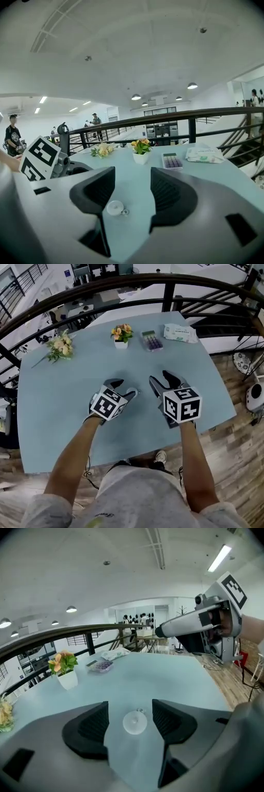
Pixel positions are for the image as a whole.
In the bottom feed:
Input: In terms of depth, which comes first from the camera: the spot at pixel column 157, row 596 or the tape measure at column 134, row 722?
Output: tape measure at column 134, row 722
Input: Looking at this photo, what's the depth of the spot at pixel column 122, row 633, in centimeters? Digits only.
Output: 358.9
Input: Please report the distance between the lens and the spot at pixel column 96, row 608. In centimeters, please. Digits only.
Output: 346.1
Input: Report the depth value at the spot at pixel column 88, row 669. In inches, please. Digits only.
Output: 14.5
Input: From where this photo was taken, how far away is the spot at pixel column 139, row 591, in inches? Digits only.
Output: 101.5
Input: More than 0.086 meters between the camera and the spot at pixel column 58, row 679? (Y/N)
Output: Y
